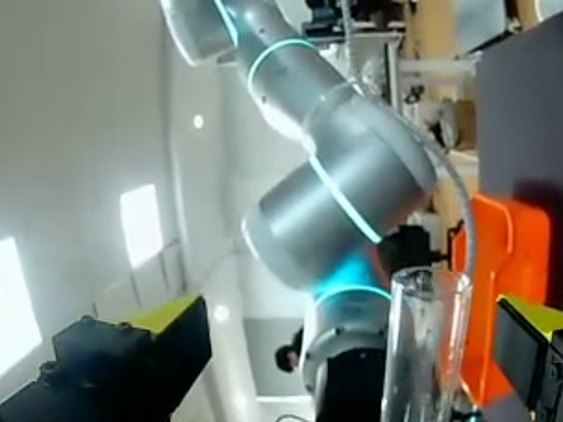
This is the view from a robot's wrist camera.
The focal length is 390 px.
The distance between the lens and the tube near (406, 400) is 10.1 centimeters.
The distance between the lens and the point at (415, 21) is 371.3 centimeters.
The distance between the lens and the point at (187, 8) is 48.8 centimeters.
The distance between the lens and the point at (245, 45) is 47.3 centimeters.
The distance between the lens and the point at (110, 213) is 274.2 centimeters.
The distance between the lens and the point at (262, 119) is 518.6 centimeters.
